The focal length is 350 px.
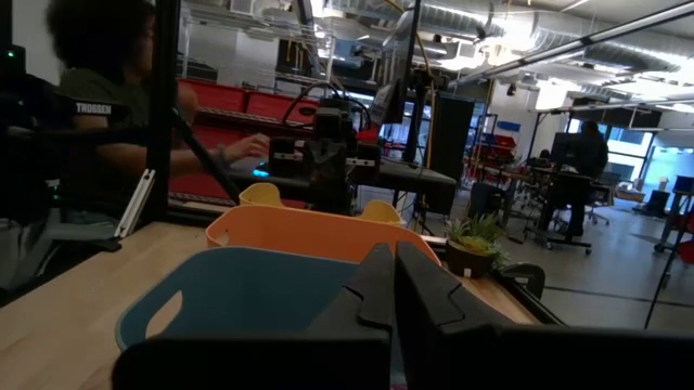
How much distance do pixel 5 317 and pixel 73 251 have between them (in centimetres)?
23.4

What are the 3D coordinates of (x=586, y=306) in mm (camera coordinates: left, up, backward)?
(-1885, -868, -2788)

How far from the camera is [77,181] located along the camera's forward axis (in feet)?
2.507

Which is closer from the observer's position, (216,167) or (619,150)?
(216,167)

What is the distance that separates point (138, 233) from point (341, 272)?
0.487m

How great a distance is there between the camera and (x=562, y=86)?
5.164m

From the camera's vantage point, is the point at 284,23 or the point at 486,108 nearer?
the point at 284,23

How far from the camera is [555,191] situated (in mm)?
4369

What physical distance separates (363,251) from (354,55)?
15.930 feet

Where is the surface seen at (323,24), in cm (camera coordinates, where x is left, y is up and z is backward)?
(34.8, 225.7, -455.9)

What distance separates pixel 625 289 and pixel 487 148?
245.7cm

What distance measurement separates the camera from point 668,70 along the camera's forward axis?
14.463 ft

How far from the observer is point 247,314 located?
1.169ft

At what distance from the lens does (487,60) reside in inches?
200.67

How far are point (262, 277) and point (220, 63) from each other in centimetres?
461.7

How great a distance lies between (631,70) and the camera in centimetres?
453.6

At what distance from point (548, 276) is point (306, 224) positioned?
346.8cm

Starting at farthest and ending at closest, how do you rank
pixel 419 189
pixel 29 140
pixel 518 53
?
1. pixel 518 53
2. pixel 419 189
3. pixel 29 140

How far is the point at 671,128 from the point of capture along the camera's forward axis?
191.00 inches

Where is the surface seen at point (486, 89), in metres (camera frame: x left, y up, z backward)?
(-2.094, 1.670, -5.400)

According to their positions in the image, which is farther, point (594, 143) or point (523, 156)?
point (523, 156)

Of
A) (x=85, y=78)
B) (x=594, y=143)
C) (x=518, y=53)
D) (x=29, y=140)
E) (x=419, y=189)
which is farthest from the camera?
(x=518, y=53)

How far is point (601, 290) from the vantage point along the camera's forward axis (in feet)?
10.377
